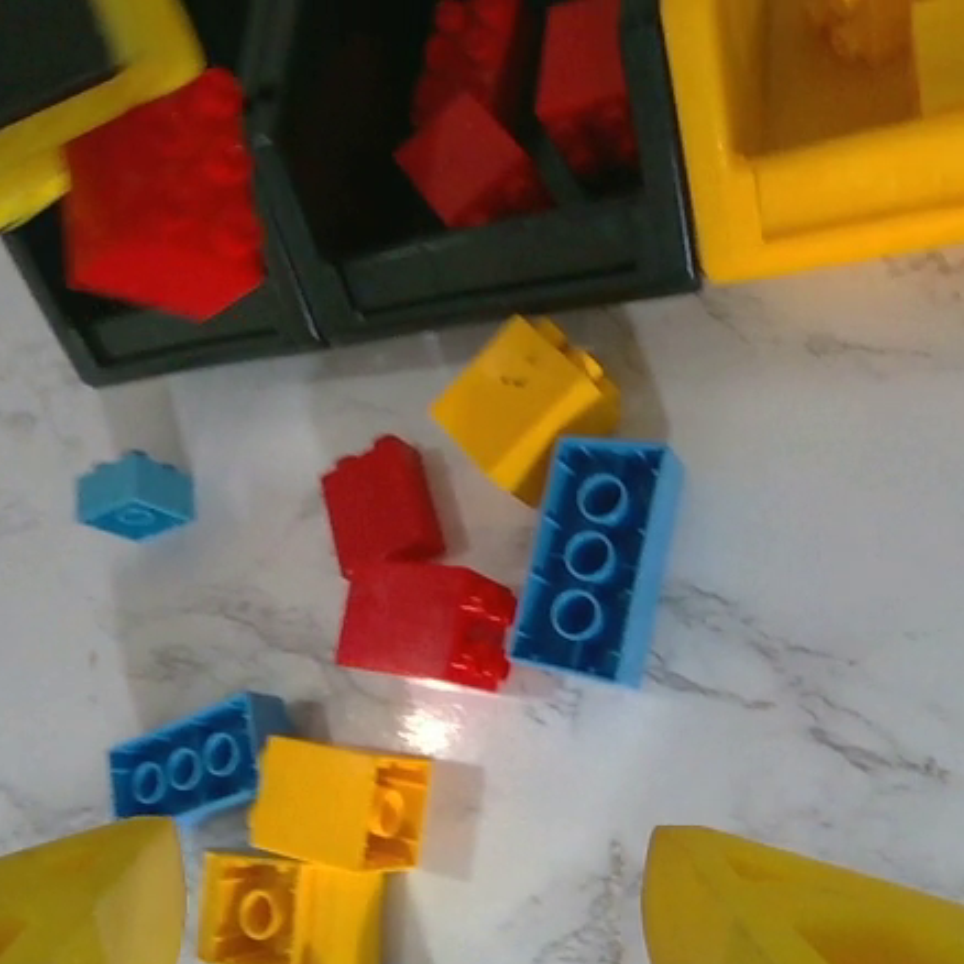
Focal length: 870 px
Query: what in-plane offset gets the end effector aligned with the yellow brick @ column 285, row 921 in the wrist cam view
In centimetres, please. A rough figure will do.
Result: left: 4 cm, down: 13 cm
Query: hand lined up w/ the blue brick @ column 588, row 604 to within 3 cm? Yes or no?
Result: no
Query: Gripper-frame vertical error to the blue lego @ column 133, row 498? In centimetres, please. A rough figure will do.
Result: down: 5 cm
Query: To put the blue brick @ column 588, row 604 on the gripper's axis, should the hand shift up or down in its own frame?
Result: down
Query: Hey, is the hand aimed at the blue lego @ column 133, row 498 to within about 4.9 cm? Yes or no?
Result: no
